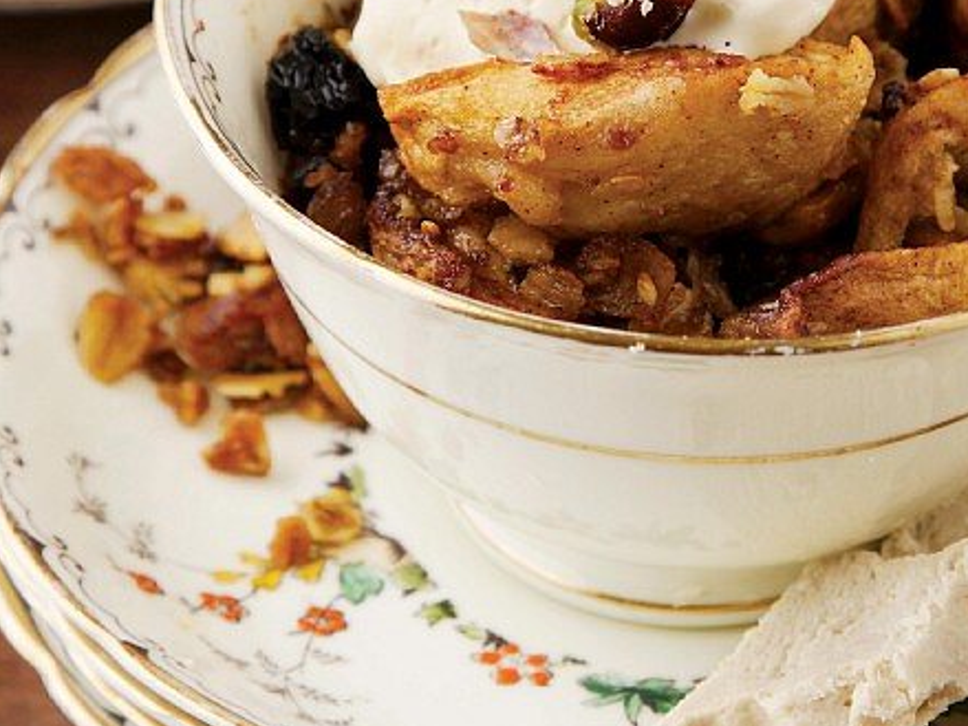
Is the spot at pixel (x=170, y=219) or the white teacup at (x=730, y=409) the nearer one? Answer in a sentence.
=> For the spot at pixel (x=170, y=219) versus the white teacup at (x=730, y=409), closer to the camera is the white teacup at (x=730, y=409).
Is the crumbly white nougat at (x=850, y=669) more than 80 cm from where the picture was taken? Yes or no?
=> no
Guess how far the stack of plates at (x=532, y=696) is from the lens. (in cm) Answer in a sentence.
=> Measured from the camera, the stack of plates at (x=532, y=696) is 38 cm away.
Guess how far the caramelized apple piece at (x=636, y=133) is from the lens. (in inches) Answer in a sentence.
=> Measured from the camera, the caramelized apple piece at (x=636, y=133) is 14 in away.
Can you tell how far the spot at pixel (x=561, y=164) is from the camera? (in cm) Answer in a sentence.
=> The distance between the lens and the spot at pixel (x=561, y=164) is 36 cm.
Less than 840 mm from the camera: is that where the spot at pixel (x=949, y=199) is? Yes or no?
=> yes
